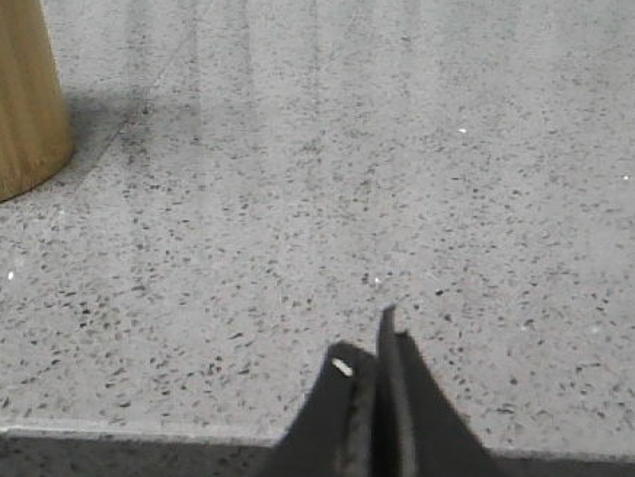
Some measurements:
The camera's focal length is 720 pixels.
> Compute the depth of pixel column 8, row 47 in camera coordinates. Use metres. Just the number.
0.248
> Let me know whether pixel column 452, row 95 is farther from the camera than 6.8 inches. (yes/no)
Yes.
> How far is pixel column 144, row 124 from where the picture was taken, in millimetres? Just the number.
318
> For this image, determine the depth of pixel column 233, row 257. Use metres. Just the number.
0.238
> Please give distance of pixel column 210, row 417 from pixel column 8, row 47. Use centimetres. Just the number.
14.9
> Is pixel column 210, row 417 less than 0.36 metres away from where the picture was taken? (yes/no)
Yes.
